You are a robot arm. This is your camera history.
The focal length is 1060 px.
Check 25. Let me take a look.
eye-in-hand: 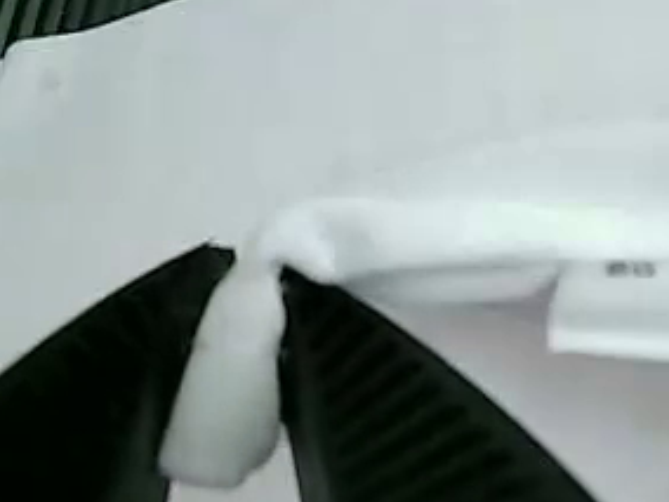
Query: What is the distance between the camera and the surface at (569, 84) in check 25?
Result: About 49.3 centimetres
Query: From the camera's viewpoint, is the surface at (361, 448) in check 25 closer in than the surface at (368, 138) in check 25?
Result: Yes
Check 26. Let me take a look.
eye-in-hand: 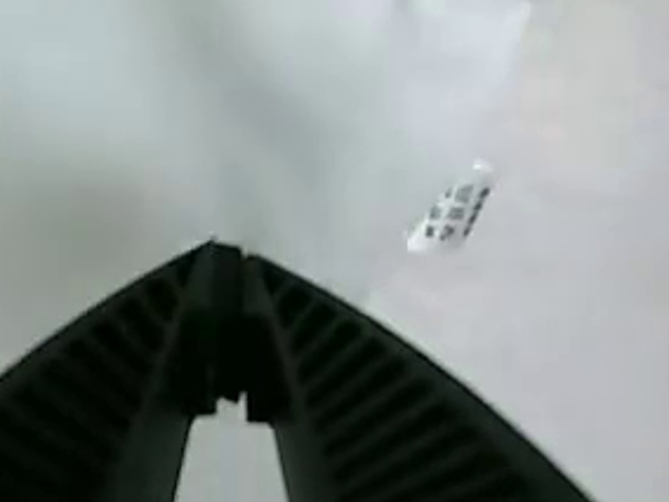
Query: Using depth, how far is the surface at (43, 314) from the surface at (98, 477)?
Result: About 10.3 centimetres
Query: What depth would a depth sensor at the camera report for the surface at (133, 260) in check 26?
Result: About 18.7 centimetres
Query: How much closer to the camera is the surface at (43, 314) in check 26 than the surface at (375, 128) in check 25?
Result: 34.5 centimetres
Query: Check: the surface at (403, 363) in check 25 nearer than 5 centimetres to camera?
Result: No
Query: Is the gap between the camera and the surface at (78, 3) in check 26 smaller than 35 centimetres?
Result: Yes
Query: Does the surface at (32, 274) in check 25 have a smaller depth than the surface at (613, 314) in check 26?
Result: No
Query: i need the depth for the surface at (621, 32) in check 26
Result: About 16.8 centimetres
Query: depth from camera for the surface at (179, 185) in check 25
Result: About 58.6 centimetres
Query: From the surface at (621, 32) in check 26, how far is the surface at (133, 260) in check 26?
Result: About 9.1 centimetres
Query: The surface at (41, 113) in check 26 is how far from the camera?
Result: About 17.0 centimetres
